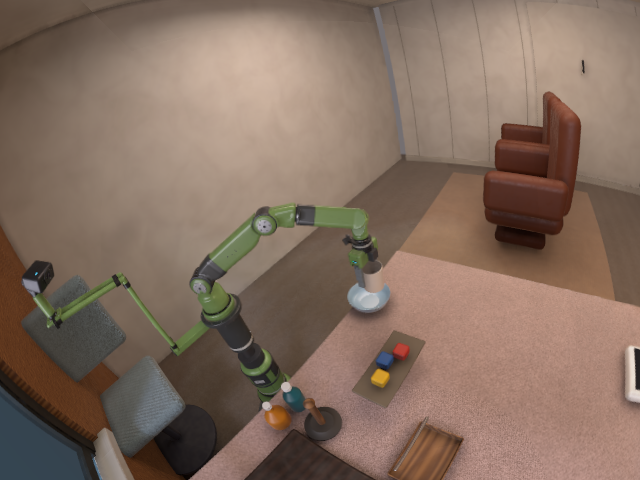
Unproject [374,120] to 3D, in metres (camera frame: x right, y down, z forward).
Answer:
(0.803, -1.760, 3.808)

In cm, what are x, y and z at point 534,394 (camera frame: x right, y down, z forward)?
(65.2, 46.9, 57.9)

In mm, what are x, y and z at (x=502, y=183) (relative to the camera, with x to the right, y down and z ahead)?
(1305, -404, 1676)

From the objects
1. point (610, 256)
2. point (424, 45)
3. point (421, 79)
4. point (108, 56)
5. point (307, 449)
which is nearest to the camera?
point (307, 449)

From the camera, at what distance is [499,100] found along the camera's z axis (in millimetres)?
3009

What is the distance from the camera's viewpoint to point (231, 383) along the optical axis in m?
1.71

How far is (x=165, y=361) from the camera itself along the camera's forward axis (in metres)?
1.97

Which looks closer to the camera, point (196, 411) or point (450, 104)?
point (196, 411)

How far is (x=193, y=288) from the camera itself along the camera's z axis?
867 millimetres

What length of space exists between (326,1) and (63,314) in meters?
3.85

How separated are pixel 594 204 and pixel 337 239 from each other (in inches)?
130.44

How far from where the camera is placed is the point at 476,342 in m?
0.81

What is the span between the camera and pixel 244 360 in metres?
1.09

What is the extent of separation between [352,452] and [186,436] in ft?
4.21

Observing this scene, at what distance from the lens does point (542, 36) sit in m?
2.05

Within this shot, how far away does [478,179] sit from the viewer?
3.36 meters

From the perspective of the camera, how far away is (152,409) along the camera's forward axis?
99.8cm

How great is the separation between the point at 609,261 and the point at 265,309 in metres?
3.22

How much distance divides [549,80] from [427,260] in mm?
3488

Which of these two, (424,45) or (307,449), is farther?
(424,45)

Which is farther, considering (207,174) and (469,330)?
(207,174)

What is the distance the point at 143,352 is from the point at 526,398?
246.0 centimetres

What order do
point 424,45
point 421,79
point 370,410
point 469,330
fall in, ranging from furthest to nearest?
point 421,79, point 424,45, point 469,330, point 370,410
